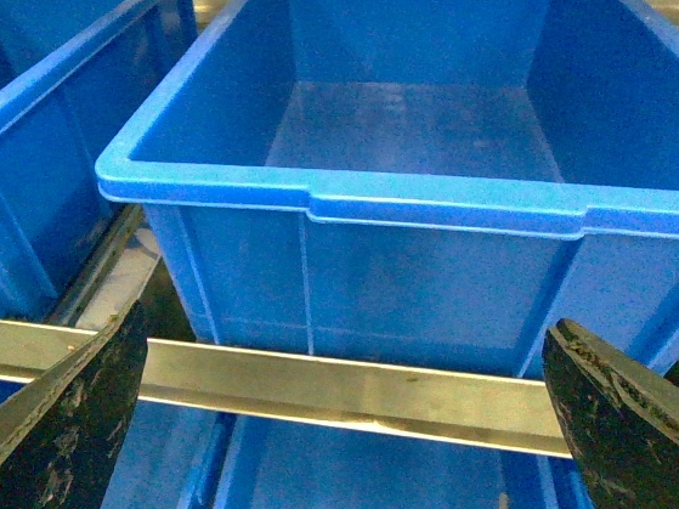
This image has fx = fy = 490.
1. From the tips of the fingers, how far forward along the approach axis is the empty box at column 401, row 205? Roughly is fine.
0.11 m.
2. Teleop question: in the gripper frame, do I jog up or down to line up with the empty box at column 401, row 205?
Down.
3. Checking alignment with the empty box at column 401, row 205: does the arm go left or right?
Right.
